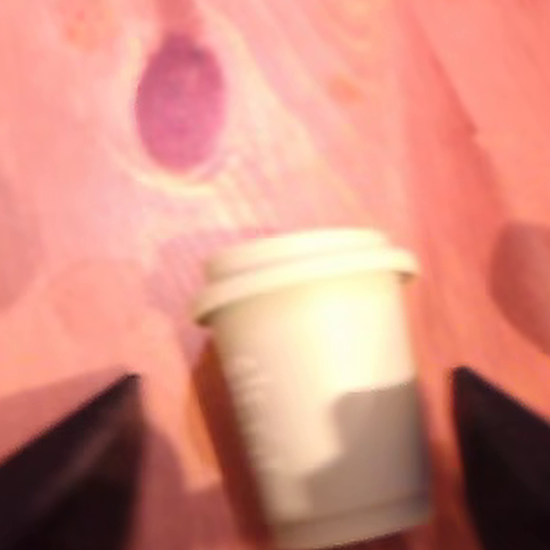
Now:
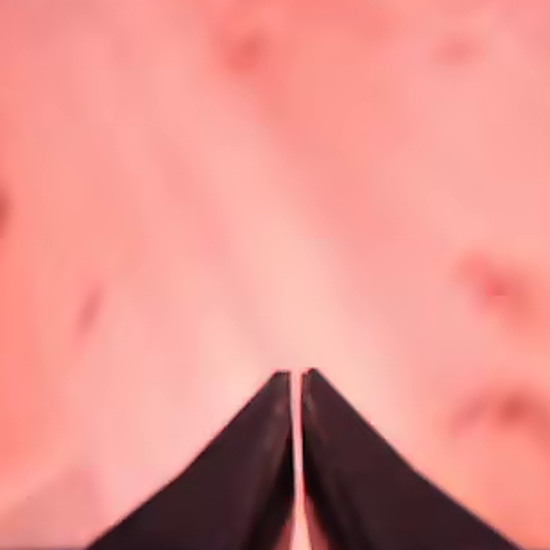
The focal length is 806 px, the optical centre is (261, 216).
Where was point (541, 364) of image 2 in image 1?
out of view
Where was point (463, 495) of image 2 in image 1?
out of view
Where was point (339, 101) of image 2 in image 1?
out of view
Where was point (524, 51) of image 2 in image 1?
out of view
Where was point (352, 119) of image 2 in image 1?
out of view
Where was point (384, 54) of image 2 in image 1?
out of view
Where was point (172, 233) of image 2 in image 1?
out of view
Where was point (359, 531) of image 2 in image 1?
on the gripper
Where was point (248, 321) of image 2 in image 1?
out of view
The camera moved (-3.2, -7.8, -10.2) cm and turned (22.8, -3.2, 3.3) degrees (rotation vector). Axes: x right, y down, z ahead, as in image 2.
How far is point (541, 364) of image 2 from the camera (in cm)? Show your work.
Same point in image 1: out of view, so can't triangulate
Estimated depth: about 33.8 cm
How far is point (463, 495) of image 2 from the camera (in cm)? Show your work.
Same point in image 1: out of view, so can't triangulate
Estimated depth: about 29.0 cm
